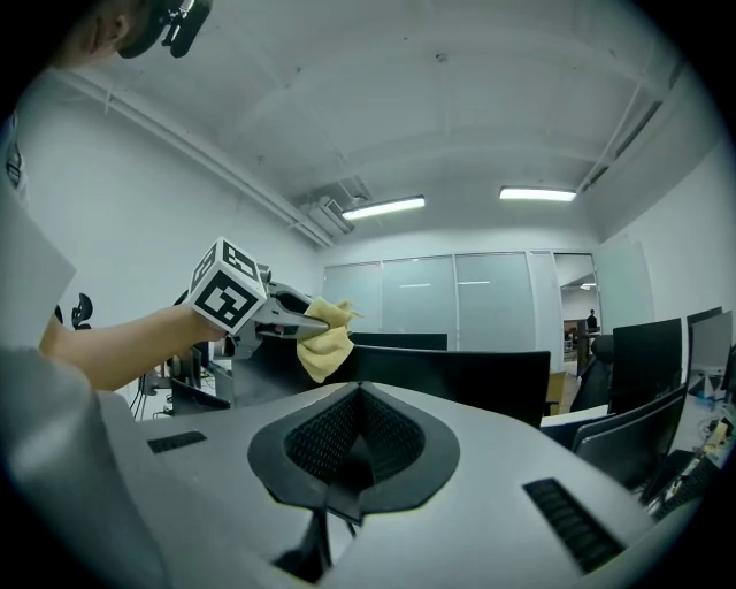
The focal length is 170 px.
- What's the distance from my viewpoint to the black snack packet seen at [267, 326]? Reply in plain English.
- I can't see the black snack packet here.
- From pixel [431, 180], how far is the cloth seen at [324, 345]? Reply in plain English.
- That's roughly 3.24 m.
- i need the depth for pixel [404, 350]
Reply in plain English.
- It's roughly 0.20 m from the lens.
- Depth to pixel [274, 242], please. Reply in plain English.
- 2.52 m, roughly.
